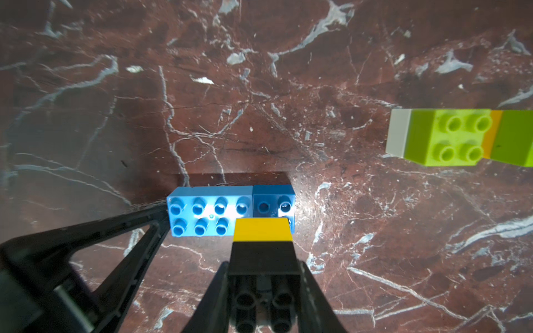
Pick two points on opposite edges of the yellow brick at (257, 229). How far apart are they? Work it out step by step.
True size ≈ 3.2 cm
Opposite edges: (234, 230), (290, 229)
Apparent size = √((290 - 234)² + (230 - 229)²) = 56 px
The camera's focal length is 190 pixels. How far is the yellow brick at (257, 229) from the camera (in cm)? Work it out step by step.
Depth = focal length · true size / apparent size = 190 · 3.2 / 56 = 10.9 cm
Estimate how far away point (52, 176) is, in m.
0.155
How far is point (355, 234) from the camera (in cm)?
17.0
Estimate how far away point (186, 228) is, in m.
0.144
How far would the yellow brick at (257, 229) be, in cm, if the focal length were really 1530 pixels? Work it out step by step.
Depth = focal length · true size / apparent size = 1530 · 3.2 / 56 = 87.4 cm
